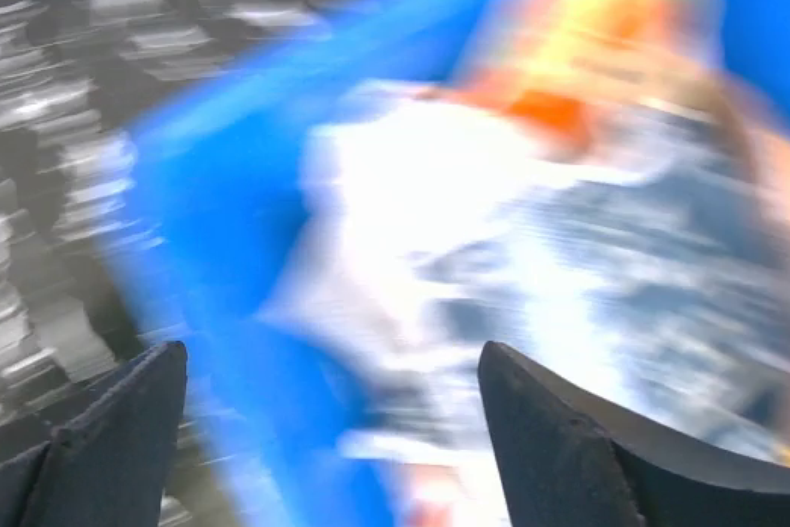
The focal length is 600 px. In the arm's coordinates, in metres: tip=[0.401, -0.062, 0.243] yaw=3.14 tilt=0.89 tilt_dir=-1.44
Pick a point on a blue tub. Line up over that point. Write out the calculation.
Blue tub: pixel (215, 206)
Spot straight below the gripper: (388, 320)
Error right in the image ≈ -0.079 m
Error up in the image ≈ 0.058 m
Image right, in the arm's axes = (cos(yaw), sin(yaw)) = (cos(3.14), sin(3.14)) = (-1.000, 0.002)
Image up, in the arm's axes = (-sin(yaw), cos(yaw)) = (-0.002, -1.000)
Move = error right · image right + error up · image up = -0.079 · (-1.000, 0.002) + 0.058 · (-0.002, -1.000) = (0.079, -0.058) m
New position = tip + move = (0.401, -0.062) + (0.079, -0.058) = (0.480, -0.120) m
Length of the move = √(0.079² + (-0.058)²) = 0.098 m
Lined up to begin with (within 0.02 m)? 0.098 ≥ 0.02, so no
